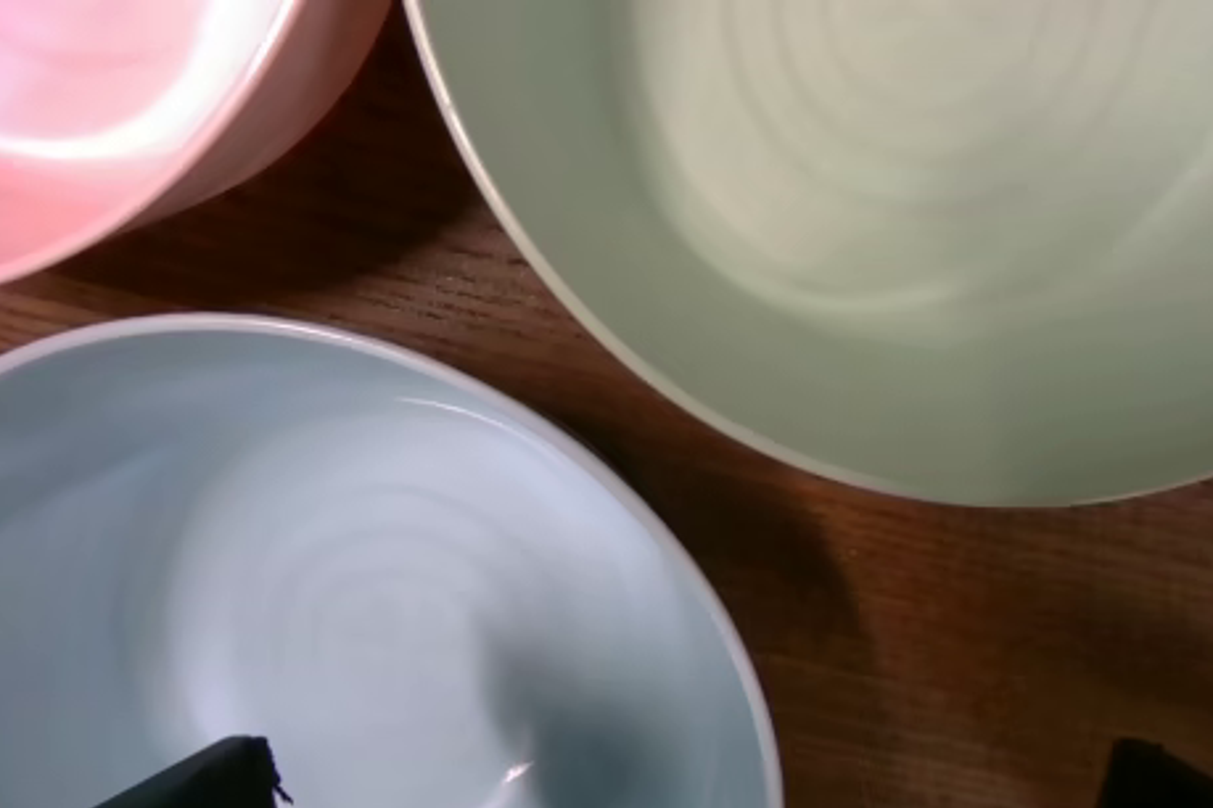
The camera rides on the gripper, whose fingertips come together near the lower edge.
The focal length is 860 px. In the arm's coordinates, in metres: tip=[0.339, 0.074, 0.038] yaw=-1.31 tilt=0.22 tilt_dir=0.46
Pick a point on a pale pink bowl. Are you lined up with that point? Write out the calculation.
Pale pink bowl: at (51, 117)
Going straight down, the gripper lands at: (691, 697)
Error right in the picture ≈ -0.097 m
Error up in the picture ≈ 0.076 m
Picture right, in the arm's axes = (cos(yaw), sin(yaw)) = (cos(-1.31), sin(-1.31)) = (0.258, -0.966)
Picture up, in the arm's axes = (-sin(yaw), cos(yaw)) = (0.966, 0.258)
Move = error right × picture right + error up × picture up = -0.097 × (0.258, -0.966) + 0.076 × (0.966, 0.258) = (0.048, 0.113) m
Goal = tip + move = (0.339, 0.074) + (0.048, 0.113) = (0.387, 0.187) m
Distance to move = √(0.048² + 0.113²) = 0.123 m
Lined up (within 0.02 m)? 0.123 ≥ 0.02, so no
